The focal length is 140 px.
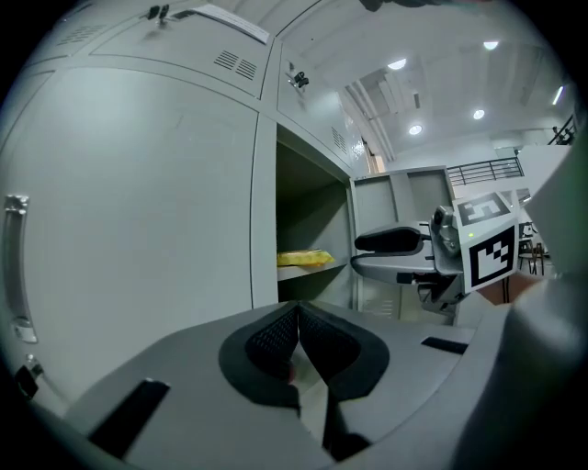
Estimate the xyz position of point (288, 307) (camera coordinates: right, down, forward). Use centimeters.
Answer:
(-0.5, 5.4, 9.6)

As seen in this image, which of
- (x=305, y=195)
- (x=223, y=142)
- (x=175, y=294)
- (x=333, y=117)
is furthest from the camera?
(x=305, y=195)

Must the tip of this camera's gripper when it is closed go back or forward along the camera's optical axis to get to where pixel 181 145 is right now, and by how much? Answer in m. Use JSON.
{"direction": "back", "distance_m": 0.025}

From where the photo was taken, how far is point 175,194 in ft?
0.276

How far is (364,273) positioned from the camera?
0.151m

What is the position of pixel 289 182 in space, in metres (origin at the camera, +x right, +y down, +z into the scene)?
(-0.015, -0.150, 0.381)

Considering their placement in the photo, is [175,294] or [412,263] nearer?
[175,294]

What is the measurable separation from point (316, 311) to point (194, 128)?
184 mm

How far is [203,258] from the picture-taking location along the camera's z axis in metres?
0.096

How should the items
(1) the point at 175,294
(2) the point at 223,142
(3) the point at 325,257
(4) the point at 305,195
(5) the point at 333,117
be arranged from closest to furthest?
(1) the point at 175,294, (2) the point at 223,142, (3) the point at 325,257, (5) the point at 333,117, (4) the point at 305,195

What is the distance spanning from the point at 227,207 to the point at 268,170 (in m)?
0.068

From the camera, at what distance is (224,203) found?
0.368 feet

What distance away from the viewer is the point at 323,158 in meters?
0.250

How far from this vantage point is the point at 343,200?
38.2 centimetres

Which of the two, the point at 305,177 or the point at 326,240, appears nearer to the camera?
the point at 305,177

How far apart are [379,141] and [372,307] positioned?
629.0 cm

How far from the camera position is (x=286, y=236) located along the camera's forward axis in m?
0.582

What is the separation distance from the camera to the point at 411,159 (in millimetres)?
4622

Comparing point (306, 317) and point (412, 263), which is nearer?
point (306, 317)

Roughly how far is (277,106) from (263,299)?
0.875 feet

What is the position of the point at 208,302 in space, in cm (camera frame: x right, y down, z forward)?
(-7.0, 5.5, 9.4)

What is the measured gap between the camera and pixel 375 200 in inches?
12.16

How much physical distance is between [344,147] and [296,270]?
0.343 m

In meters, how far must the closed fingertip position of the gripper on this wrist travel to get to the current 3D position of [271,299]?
0.045

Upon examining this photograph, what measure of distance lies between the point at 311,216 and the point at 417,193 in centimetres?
32.4

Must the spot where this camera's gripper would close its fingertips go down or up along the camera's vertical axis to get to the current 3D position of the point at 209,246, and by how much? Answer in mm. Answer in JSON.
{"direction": "up", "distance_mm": 44}

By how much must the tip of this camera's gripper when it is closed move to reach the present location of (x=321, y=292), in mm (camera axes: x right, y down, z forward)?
(79, 141, 331)
